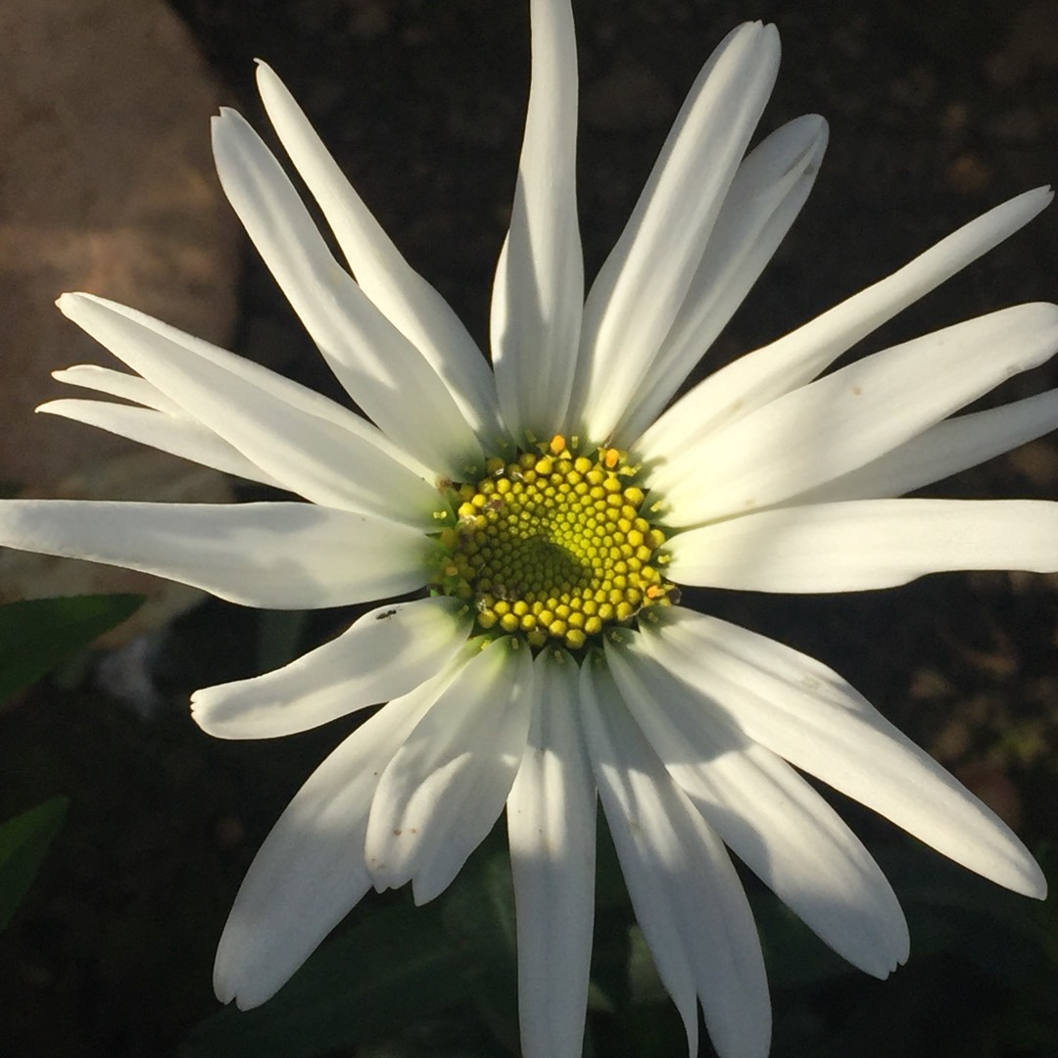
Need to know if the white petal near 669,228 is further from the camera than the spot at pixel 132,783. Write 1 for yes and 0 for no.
0
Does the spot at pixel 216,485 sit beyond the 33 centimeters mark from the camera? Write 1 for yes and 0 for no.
0
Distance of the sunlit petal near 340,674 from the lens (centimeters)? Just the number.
13.3
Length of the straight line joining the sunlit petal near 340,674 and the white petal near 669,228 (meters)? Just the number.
0.048
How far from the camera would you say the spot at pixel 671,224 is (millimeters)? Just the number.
146
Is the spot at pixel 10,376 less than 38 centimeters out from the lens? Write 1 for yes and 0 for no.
1
